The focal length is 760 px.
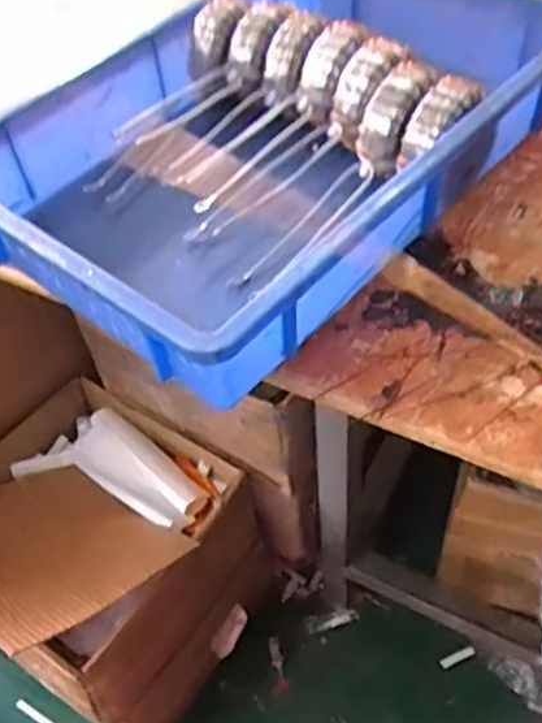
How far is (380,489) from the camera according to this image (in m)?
1.104

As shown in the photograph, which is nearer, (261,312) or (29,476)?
(261,312)

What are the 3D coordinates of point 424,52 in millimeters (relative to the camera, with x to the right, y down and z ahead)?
(131, -263, 665)

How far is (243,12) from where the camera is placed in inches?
24.06

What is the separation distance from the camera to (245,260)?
1.758ft

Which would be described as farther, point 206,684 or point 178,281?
point 206,684

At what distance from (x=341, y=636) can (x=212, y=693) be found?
20.8 cm

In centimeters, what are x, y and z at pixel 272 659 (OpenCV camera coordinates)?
(0.2, 44.1, 110.5)

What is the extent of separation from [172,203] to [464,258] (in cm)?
21.3

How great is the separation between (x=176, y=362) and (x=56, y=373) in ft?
2.078

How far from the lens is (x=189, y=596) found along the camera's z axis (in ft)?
2.996

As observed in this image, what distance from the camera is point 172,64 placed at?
0.614m

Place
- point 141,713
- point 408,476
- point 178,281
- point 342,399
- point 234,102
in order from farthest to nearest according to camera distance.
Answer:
point 408,476 → point 141,713 → point 234,102 → point 178,281 → point 342,399

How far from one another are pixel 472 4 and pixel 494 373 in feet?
1.070

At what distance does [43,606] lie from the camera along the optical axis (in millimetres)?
806

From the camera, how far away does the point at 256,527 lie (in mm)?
1027

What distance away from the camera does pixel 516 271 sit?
52.0cm

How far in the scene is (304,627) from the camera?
1.136m

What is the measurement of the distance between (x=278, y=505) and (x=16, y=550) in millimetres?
348

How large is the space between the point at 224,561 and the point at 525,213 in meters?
0.592

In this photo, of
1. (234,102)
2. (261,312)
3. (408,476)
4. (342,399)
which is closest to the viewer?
(261,312)

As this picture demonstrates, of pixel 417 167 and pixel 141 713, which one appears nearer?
pixel 417 167

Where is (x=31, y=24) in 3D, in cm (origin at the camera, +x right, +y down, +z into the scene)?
(-31.9, -44.8, 102.0)
